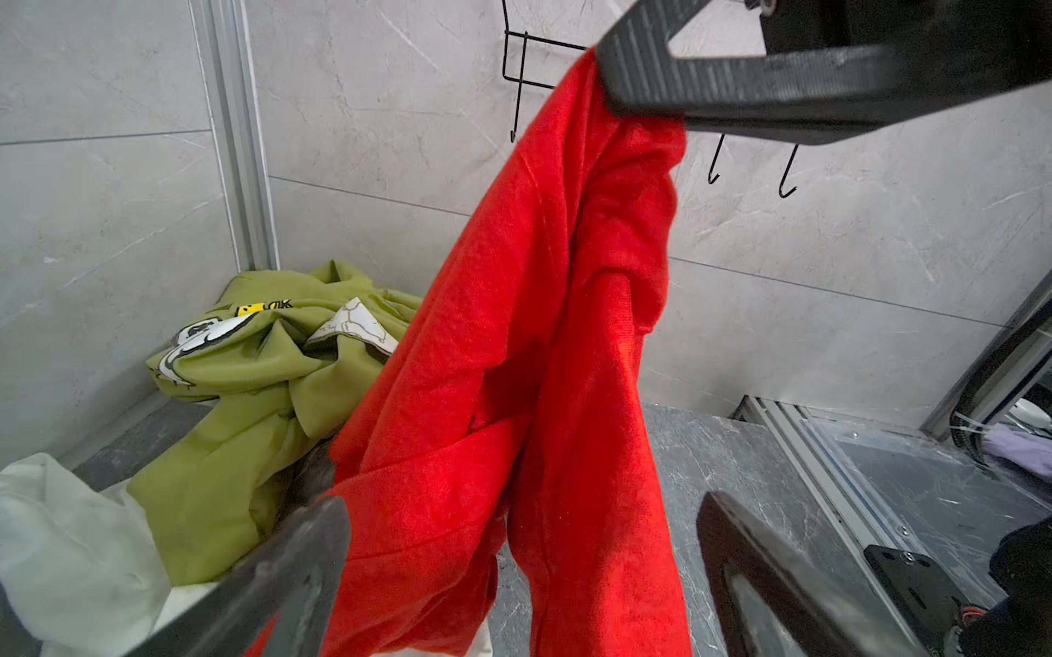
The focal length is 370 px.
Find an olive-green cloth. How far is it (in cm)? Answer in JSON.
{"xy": [210, 491], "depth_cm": 22.7}
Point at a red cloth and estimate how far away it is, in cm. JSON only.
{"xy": [495, 425], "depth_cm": 12.9}
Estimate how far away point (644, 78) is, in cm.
8.1
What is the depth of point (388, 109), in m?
0.429
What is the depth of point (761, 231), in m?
0.460
